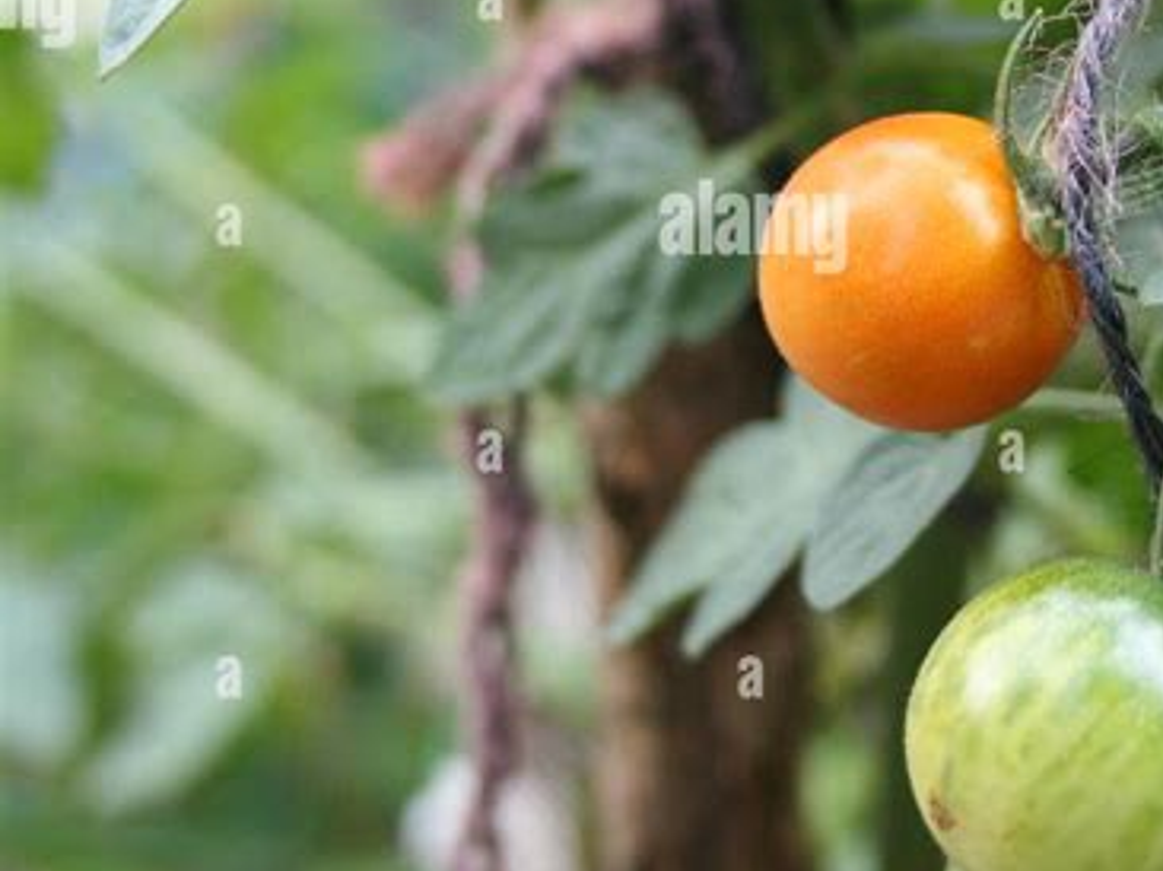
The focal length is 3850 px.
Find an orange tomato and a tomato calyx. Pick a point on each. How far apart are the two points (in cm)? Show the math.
Orange tomato: pixel (913, 278), depth ≈ 37.7 cm
Tomato calyx: pixel (1027, 150), depth ≈ 38.1 cm
Offset across the image ≈ 1.7 cm
Depth offset = 38.1 − 37.7 = 0.4 cm
Straight-line distance = √(offset across the image² + depth offset²) = √(1.7² + 0.4²) = 1.7 cm
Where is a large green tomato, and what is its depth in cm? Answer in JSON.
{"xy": [1097, 758], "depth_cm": 36.5}
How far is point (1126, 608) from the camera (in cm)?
37.0
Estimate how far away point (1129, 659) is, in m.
0.37
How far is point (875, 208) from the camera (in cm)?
38.0
